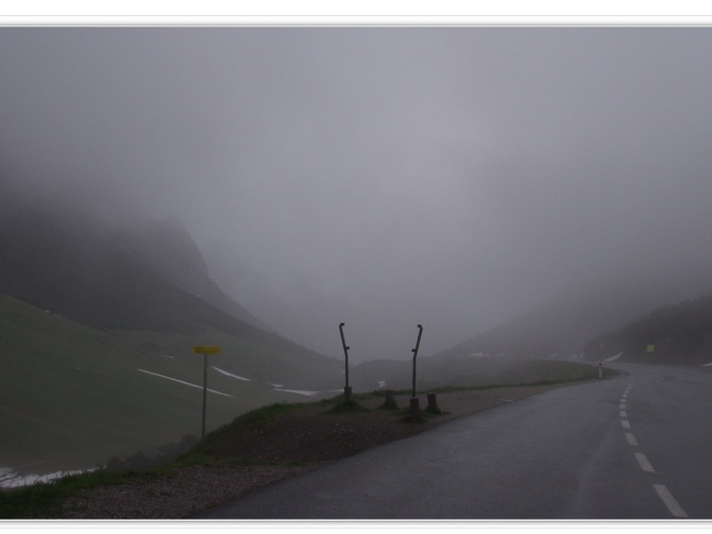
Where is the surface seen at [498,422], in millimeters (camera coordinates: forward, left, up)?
(14474, -3572, -3875)

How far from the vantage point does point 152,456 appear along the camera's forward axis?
2824 cm

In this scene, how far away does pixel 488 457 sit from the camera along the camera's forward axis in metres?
9.38

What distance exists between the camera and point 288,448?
1322 centimetres

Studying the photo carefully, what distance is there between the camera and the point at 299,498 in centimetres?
690

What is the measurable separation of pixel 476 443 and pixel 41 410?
40449mm

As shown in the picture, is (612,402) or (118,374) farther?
(118,374)

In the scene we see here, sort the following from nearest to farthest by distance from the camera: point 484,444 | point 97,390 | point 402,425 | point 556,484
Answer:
1. point 556,484
2. point 484,444
3. point 402,425
4. point 97,390

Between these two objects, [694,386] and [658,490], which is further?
[694,386]

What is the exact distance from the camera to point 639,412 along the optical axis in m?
17.3

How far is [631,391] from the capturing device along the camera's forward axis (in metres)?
26.7

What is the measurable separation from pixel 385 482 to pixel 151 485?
11.0 ft

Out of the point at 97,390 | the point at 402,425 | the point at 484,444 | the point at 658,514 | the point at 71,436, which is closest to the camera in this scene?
the point at 658,514

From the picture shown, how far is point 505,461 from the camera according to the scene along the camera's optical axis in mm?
9050

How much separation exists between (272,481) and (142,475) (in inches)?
88.3

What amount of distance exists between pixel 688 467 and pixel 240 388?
2452 inches

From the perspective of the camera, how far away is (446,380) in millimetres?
62947

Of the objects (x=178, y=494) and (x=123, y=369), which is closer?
(x=178, y=494)

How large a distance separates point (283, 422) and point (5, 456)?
23034 mm

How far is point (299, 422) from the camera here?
15.9 meters

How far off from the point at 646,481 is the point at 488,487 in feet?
7.51

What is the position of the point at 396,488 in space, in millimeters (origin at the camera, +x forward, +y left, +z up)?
(7327, -515, -2795)

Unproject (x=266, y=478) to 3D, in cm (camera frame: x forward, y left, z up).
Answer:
(859, 132, -312)
